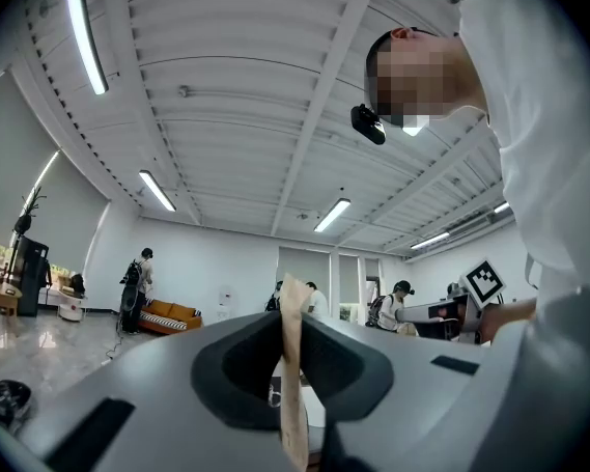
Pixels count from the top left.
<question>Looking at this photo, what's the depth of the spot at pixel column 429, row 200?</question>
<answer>About 248 centimeters.</answer>
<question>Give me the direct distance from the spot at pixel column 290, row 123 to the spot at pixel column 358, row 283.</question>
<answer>About 434 centimeters.</answer>
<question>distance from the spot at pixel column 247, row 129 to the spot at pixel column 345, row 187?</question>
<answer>About 168 centimeters.</answer>
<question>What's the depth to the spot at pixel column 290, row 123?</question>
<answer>About 151 centimeters.</answer>
